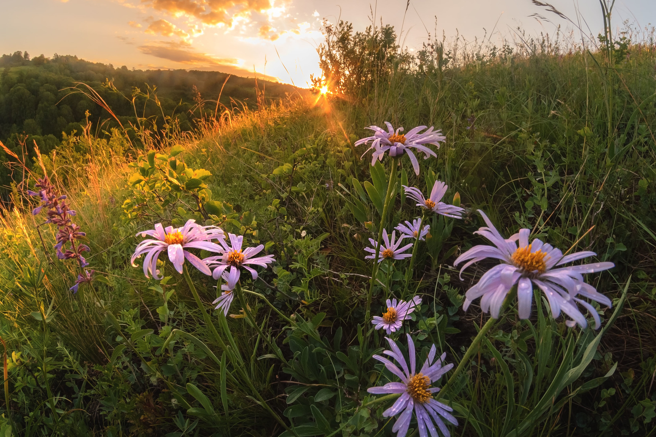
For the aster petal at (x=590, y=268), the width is 3 mm.
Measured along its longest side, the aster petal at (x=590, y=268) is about 19 mm.
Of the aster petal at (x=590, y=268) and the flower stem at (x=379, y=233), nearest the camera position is the aster petal.
